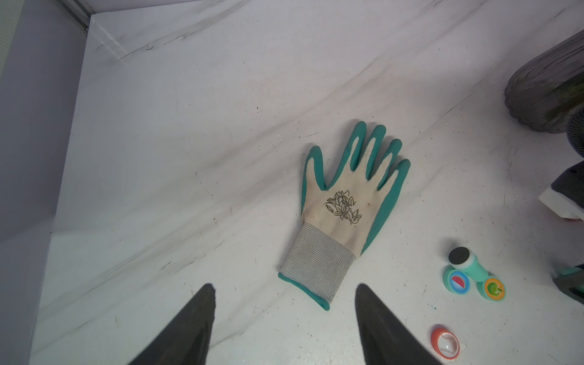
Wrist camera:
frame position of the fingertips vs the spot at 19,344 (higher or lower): higher
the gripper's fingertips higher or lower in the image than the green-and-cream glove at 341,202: lower
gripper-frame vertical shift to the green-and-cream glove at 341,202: down by 0.056 metres
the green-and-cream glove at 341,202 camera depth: 0.266 metres
